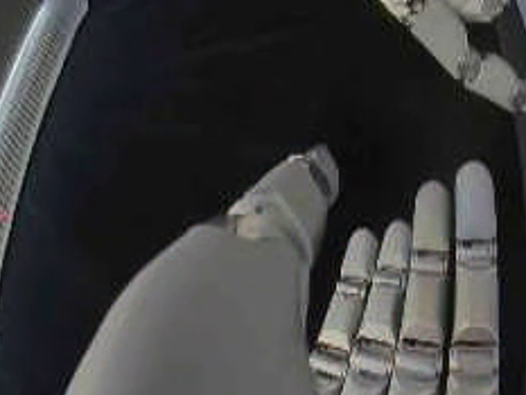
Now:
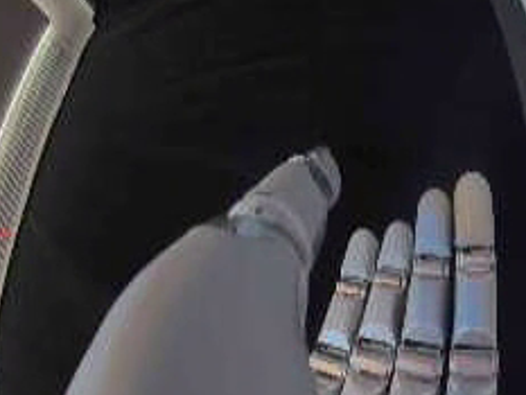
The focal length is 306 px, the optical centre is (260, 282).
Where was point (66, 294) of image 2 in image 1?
[65, 271]
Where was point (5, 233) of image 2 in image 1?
[3, 212]
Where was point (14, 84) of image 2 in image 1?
[9, 65]
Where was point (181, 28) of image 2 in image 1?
[177, 4]
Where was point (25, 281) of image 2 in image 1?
[24, 259]
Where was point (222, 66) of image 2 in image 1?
[218, 41]
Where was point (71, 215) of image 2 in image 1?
[68, 192]
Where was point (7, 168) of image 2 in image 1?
[4, 148]
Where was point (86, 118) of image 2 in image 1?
[83, 96]
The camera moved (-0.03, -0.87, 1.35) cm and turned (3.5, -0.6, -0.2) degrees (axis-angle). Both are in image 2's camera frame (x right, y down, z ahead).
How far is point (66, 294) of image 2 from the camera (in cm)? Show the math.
Match in image 1: (65, 271)
Lens distortion: too large to triangulate
Depth by eye ≈ 81.9 cm
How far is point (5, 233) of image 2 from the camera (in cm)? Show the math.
Match in image 1: (3, 212)
Lens distortion: too large to triangulate
Depth by eye ≈ 104.1 cm
